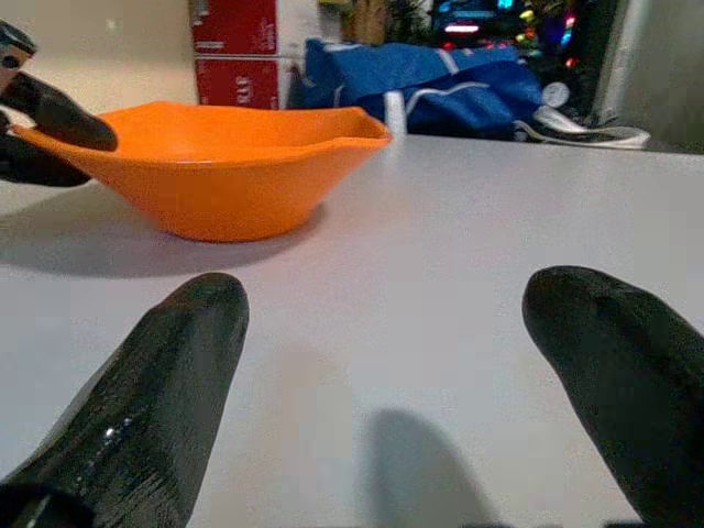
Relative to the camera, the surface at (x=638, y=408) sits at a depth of 69 millimetres.
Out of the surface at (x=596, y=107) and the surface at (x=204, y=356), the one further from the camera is the surface at (x=596, y=107).
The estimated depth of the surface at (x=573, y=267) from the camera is 93 millimetres.
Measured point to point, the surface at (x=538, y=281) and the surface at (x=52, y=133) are 240 millimetres apart.
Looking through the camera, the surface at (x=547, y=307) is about 95 millimetres away.
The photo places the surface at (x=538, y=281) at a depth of 97 millimetres.
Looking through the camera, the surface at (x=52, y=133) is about 224 millimetres away.
